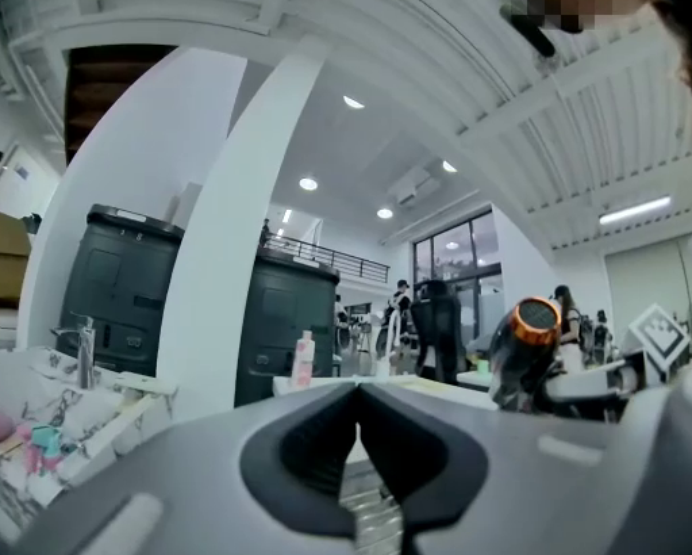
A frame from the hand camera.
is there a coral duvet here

No

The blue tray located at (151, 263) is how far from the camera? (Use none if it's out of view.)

none

Give the pixel coordinates of the dryer. (Use none if it's out of view.)

(523, 344)

What distance is there between the spot at pixel (327, 119) and the spot at pixel (403, 136)?

1.76 meters

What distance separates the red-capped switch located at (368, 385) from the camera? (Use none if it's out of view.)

none

Is the spot at pixel (500, 196) or is the spot at pixel (323, 167) the farther one from the camera?

The spot at pixel (323, 167)

